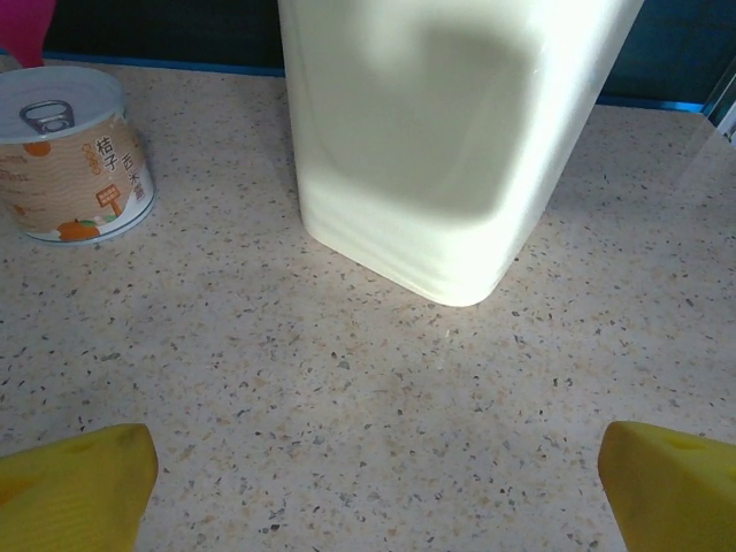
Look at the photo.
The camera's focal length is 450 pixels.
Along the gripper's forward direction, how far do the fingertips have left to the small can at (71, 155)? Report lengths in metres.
0.139
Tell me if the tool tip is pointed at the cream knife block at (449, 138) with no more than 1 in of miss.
nope
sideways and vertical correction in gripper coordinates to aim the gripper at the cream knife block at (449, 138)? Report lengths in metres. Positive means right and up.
[0.027, 0.046]
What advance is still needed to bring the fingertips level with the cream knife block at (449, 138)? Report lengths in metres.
0.101
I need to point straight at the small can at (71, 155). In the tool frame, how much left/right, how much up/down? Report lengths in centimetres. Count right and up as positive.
[-13.8, 3.3]
